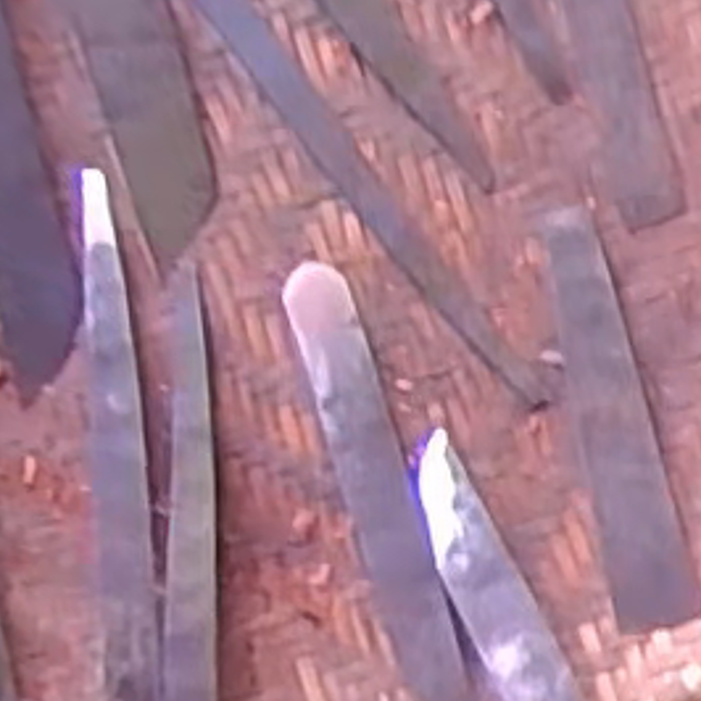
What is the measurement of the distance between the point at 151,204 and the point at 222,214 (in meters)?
0.022

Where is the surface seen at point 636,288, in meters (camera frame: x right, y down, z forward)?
(0.087, -0.019, 0.444)

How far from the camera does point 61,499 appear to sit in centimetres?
47.3

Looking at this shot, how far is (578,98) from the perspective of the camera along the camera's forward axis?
452mm

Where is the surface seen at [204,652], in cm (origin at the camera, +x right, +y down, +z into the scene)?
(-4.3, 9.0, 44.9)

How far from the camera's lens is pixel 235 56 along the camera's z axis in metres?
0.466

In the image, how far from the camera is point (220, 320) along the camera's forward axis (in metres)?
0.464

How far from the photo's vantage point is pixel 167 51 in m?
0.464

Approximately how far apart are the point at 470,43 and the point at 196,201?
9.8 centimetres

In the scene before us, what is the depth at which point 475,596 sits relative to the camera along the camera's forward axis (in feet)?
1.448

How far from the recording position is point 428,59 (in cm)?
45.7

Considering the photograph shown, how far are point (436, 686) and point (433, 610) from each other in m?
0.024

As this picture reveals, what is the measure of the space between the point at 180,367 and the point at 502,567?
0.380ft

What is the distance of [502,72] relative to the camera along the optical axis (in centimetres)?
45.5

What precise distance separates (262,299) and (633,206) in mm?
118

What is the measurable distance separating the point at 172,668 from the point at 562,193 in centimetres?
18.5

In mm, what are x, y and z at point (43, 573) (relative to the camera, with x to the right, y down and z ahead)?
(-94, 69, 471)

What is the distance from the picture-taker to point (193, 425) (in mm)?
460
